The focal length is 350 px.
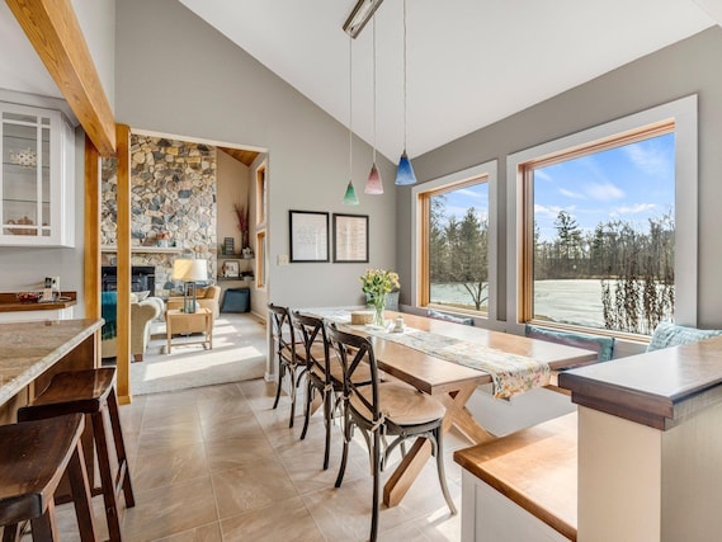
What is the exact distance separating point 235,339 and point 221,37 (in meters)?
3.90

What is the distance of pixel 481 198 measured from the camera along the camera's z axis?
3.50 metres

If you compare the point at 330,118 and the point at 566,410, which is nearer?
the point at 566,410

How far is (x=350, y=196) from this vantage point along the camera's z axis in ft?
9.34

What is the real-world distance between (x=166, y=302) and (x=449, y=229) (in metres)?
5.25

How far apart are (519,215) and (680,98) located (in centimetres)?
121

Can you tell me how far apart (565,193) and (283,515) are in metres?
2.88

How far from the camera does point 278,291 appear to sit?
149 inches

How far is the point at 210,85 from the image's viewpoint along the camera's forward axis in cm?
341

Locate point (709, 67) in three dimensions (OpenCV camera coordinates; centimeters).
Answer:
(190, -111, 197)

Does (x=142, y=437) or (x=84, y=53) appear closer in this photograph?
(x=84, y=53)

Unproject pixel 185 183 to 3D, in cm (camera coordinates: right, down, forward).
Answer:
(-378, -189, 755)

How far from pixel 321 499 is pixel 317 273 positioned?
248 centimetres

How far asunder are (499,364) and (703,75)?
78.8 inches

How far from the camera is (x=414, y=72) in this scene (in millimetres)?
3059

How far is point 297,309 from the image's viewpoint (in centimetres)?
384

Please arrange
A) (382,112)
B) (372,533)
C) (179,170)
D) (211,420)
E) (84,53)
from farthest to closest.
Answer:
(179,170), (382,112), (211,420), (84,53), (372,533)

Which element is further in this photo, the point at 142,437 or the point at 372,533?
the point at 142,437

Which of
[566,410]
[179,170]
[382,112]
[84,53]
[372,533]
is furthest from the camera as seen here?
[179,170]

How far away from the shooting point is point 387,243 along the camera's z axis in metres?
4.46

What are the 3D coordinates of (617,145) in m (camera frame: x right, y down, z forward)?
(1.75, -0.86, 2.46)

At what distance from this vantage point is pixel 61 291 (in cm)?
282

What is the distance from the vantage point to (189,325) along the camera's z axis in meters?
4.72
